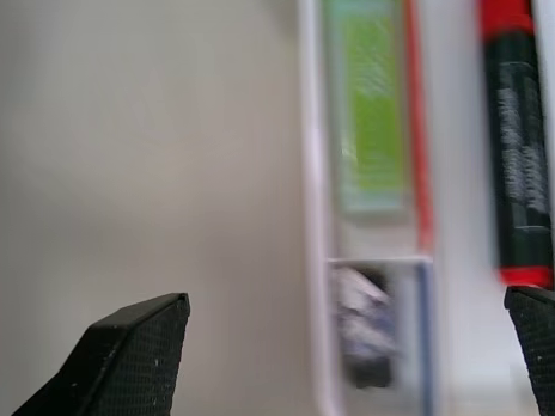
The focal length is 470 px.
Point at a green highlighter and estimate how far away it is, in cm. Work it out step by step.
Location: (361, 2)
Edge pixels: (331, 97), (400, 92)
Span in the image = sqrt((400 - 331)^2 + (97 - 92)^2) = 69 px
Physical span: about 2.3 cm
Distance = focal length * physical span / span in the image = 470 * 2.3 / 69 = 15.7 cm
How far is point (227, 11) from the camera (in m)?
0.16
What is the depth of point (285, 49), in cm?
16.4
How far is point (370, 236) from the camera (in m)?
0.16
